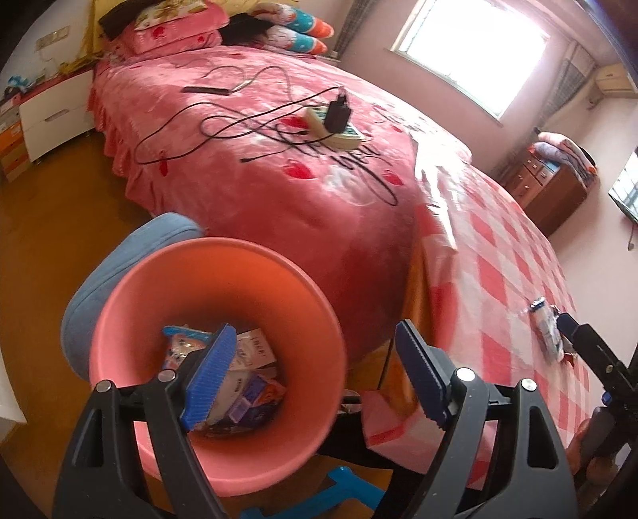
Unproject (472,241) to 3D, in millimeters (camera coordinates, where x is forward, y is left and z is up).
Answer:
(260, -196, 24)

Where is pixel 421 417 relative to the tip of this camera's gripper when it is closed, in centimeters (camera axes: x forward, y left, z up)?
(-1.9, -6.2, -5.6)

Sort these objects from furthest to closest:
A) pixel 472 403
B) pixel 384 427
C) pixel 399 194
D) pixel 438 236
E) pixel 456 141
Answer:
pixel 456 141
pixel 399 194
pixel 438 236
pixel 384 427
pixel 472 403

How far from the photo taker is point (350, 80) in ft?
4.130

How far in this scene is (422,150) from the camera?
38.3 cm

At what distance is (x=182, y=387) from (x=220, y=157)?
1.242 feet

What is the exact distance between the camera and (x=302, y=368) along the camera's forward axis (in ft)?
0.858

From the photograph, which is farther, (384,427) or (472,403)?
(384,427)

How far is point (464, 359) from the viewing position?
13.6cm

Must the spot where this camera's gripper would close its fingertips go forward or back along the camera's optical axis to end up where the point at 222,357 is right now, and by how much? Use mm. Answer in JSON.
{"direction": "back", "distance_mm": 36}

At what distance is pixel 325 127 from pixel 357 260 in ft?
1.143

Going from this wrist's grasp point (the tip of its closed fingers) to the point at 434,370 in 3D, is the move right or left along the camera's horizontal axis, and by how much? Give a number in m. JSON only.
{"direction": "right", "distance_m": 0.044}

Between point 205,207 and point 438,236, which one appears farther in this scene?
point 205,207

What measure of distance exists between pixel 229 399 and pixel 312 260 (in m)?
0.205

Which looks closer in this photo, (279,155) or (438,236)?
(438,236)

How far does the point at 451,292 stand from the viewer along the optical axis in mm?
160

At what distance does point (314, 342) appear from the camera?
0.234 meters

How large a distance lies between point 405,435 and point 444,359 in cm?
7.3

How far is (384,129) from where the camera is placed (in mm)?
705

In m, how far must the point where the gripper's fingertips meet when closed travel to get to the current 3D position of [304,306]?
0.107

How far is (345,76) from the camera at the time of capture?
135.2cm

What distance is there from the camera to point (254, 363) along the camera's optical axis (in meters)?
0.290

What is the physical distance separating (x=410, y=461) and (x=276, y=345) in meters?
0.226

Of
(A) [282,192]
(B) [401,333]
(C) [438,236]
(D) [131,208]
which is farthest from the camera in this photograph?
(D) [131,208]

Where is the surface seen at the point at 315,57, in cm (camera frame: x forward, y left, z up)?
(164.8, 0.3, 183.5)

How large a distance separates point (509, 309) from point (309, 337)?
0.765 feet

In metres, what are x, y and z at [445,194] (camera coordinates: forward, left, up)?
(0.304, -0.184, 0.095)
